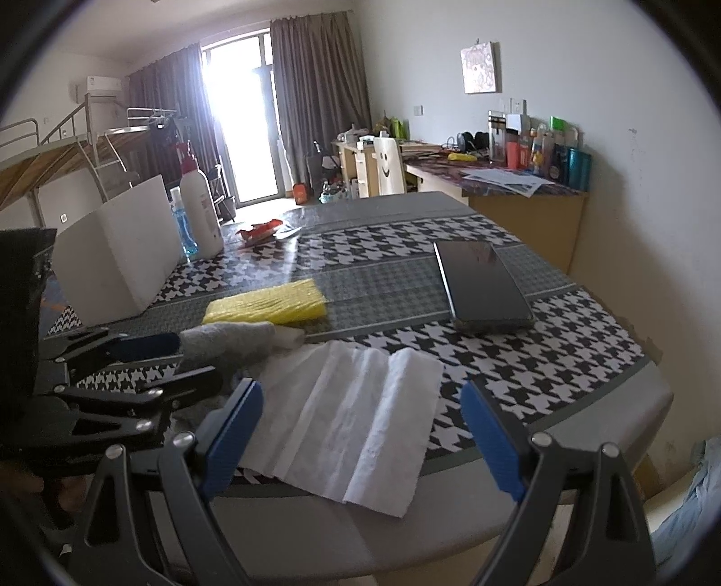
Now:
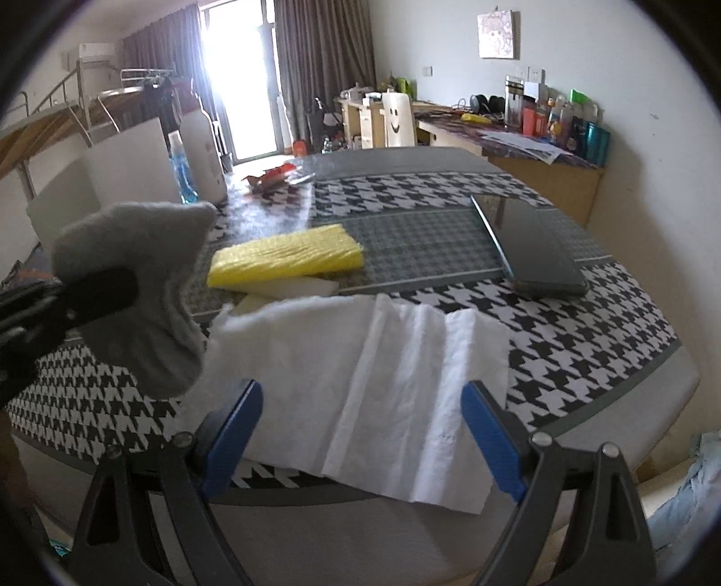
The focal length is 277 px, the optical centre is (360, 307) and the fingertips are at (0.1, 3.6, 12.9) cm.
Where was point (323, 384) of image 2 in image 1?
[280, 411]
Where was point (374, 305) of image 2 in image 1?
[329, 350]
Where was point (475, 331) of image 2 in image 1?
[407, 367]
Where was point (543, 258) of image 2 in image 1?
[491, 297]
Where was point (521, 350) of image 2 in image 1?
[455, 382]
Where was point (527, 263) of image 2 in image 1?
[471, 303]
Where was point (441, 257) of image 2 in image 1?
[396, 304]
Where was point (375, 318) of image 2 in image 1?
[327, 361]
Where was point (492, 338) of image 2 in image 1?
[426, 373]
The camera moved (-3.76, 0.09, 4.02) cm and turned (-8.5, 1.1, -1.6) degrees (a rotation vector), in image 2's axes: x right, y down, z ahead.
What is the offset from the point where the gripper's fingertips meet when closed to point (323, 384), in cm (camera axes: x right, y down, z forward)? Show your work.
Same point in image 1: (280, 411)
Lens distortion: too large to triangulate
Depth by eye ~ 14.1 cm
Right of the camera = (x - centre x) * depth / focal length = (323 - 360) * 14.1 / 277 = -1.9 cm
Down from the camera = (y - centre y) * depth / focal length = (384 - 307) * 14.1 / 277 = 3.9 cm
Offset = (right, down, depth) - fingertips = (-1.9, 3.9, 14.1) - (0.1, 3.6, 12.9) = (-2.0, 0.3, 1.2) cm
Between the fingers? maybe
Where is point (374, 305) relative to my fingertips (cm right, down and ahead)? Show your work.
Same point in image 1: (329, 350)
Lens distortion: small
Corrected for the turn = (329, 350) rotated by (8.5, -1.1, 1.6) degrees = (323, 308)
Parallax in x = 323 - 374 = -51 px
Pixels from centre = 323 - 360 = -37 px
Depth = (focal length * move right - pixels from centre * move ahead) / parallax = (277 * (-3.76) - (-37) * 4.02) / (-51) = (-1041.52 - (-148.74)) / (-51) = -892.78 / (-51) = 17.5 cm
Right of the camera = (x - centre x) * depth / focal length = (374 - 360) * 17.5 / 277 = 0.9 cm
Down from the camera = (y - centre y) * depth / focal length = (305 - 307) * 17.5 / 277 = -0.1 cm
Offset = (right, down, depth) - fingertips = (0.9, -0.1, 17.5) - (0.1, 3.6, 12.9) = (0.8, -3.7, 4.6) cm
Between the fingers? no
